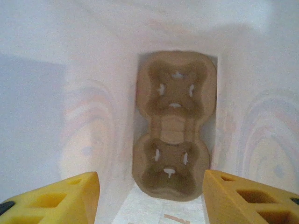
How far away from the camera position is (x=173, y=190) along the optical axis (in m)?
0.28

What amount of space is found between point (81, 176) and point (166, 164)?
0.23 meters

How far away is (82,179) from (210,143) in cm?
23.3

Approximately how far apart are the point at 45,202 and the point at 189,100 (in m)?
0.23

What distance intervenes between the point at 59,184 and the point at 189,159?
236mm

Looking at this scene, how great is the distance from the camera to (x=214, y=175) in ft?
0.27

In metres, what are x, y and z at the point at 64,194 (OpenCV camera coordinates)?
(-0.032, 0.031, 0.069)

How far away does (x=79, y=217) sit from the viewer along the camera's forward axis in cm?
7.0

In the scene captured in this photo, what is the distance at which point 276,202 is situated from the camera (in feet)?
0.20

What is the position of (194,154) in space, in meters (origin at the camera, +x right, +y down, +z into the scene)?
(0.069, 0.062, 0.272)

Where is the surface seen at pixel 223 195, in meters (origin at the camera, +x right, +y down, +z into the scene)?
(0.029, 0.032, 0.070)

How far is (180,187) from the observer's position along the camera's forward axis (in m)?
0.28

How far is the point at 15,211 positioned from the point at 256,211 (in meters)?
0.08

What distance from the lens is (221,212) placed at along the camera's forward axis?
73 millimetres

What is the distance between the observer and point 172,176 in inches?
11.67

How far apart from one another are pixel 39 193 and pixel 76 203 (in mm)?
16

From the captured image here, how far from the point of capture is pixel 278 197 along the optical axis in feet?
0.21

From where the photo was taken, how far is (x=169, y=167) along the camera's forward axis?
0.30 metres
